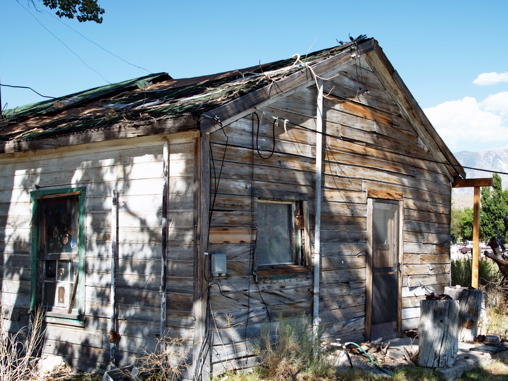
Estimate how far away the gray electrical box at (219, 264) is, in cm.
592.2
